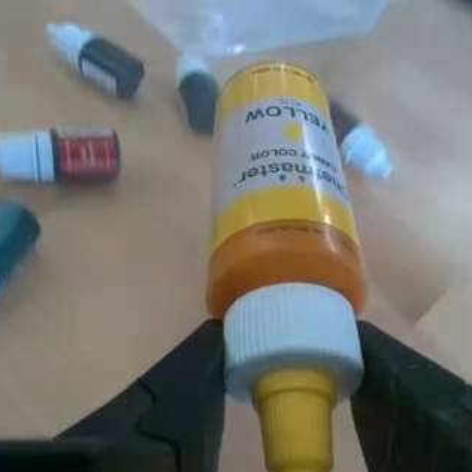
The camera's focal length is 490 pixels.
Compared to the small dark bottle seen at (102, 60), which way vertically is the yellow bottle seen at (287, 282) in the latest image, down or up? Down.
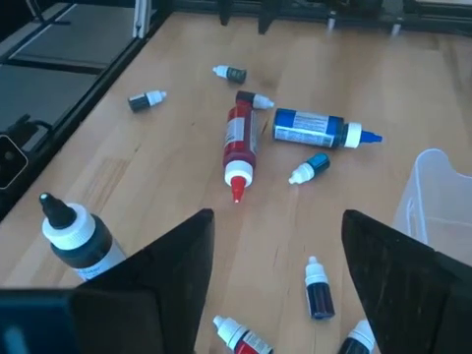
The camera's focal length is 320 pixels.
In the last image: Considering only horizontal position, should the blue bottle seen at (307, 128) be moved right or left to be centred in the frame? Left.
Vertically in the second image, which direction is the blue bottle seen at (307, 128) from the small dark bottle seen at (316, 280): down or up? Up.
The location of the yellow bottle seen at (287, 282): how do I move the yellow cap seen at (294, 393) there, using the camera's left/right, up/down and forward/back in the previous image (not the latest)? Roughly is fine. 0.00 m left, then 0.02 m up, then 0.01 m forward.
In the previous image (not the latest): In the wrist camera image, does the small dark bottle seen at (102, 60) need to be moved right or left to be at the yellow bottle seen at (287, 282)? Right.
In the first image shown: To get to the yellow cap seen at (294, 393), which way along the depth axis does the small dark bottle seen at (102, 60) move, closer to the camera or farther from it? Closer.
